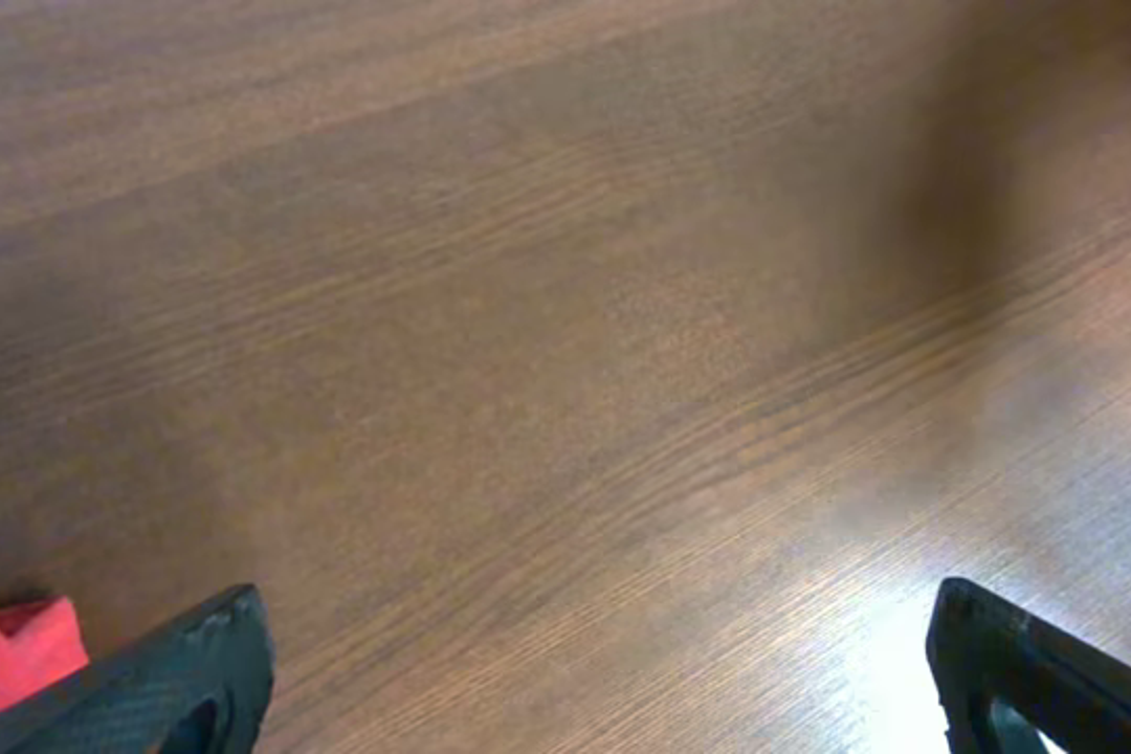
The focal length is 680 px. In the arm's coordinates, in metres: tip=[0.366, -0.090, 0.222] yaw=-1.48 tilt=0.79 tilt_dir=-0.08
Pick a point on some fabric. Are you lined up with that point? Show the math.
Fabric: pixel (5, 650)
Going straight down, the gripper lands at: (512, 607)
Error right in the image ≈ -0.172 m
Error up in the image ≈ -0.015 m
Image right, in the arm's axes = (cos(yaw), sin(yaw)) = (cos(-1.48), sin(-1.48)) = (0.091, -0.996)
Image up, in the arm's axes = (-sin(yaw), cos(yaw)) = (0.996, 0.091)
Move = error right · image right + error up · image up = -0.172 · (0.091, -0.996) + (-0.015) · (0.996, 0.091) = (-0.031, 0.170) m
New position = tip + move = (0.366, -0.090) + (-0.031, 0.170) = (0.335, 0.080) m
Length of the move = √((-0.031)² + 0.170²) = 0.173 m
Lined up (within 0.02 m)? 0.173 ≥ 0.02, so no
